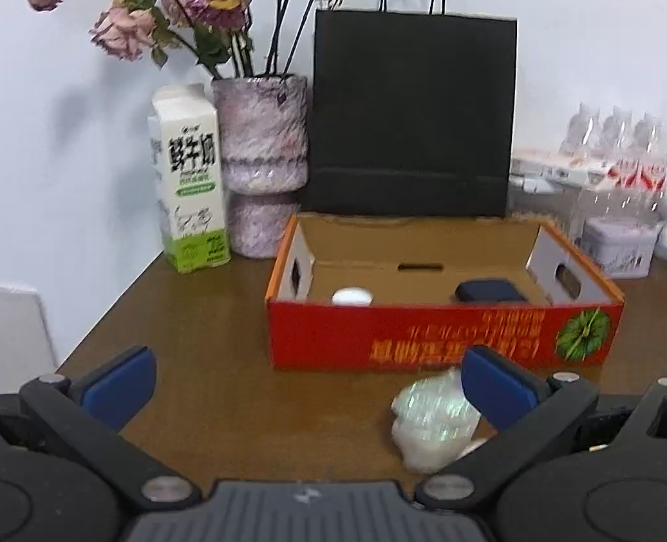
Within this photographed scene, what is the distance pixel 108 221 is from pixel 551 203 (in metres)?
0.711

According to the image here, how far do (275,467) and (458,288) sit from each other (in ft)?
0.978

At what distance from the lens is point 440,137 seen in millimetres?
570

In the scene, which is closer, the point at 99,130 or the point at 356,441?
the point at 356,441

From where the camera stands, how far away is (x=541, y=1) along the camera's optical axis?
0.581m

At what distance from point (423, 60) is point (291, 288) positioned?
0.316 metres

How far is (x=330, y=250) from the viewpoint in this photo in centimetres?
61.8

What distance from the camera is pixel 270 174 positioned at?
59.2cm

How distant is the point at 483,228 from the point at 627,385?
28.2 centimetres

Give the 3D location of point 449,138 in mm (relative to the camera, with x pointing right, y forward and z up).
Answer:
(146, 569, 163)

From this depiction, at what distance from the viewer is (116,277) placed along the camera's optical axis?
32.16 inches

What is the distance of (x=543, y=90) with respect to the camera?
0.639 metres

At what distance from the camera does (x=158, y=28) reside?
1.575 feet

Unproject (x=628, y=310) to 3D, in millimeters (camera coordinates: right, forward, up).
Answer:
(367, 516, -56)

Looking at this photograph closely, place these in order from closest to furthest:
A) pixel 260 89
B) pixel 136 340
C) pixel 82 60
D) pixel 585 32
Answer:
pixel 136 340, pixel 260 89, pixel 585 32, pixel 82 60

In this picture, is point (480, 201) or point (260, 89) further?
point (480, 201)

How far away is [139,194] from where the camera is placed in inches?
29.42

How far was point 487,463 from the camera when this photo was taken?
0.225ft

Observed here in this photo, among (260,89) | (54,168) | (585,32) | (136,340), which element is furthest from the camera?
(54,168)

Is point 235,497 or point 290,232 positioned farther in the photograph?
point 290,232

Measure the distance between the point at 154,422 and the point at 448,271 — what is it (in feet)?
1.352

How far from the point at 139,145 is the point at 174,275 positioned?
10.31 inches

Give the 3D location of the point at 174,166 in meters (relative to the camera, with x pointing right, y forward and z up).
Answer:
(-0.191, 0.548, 0.125)
